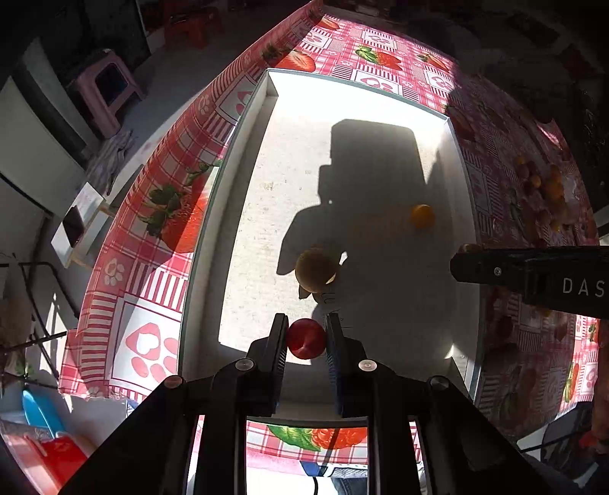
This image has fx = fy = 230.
Operator: What's the distance from my viewpoint to the spot at pixel x=374, y=90?
Robot: about 7.5 inches
Operator: camera to the red fruit at pixel x=306, y=339 longer than camera to the tan fruit at pixel x=314, y=269? (yes/no)
Robot: no
Operator: Where along the depth axis is the white tray at pixel x=243, y=126, counting from the camera?
Robot: about 6.6 inches
Operator: Quick one: depth of the spot at pixel x=483, y=398?
Robot: about 6.1 inches
Operator: The spot at pixel x=378, y=372 or the spot at pixel x=287, y=390: which one is nearer the camera?
Robot: the spot at pixel x=378, y=372
Operator: Tell me the distance from the viewpoint to the spot at pixel x=222, y=276.
Robot: about 6.2 inches
Operator: I'd like to know the distance between the white tray at pixel x=243, y=126 and the tan fruit at pixel x=314, y=269.
Robot: about 5.2 inches
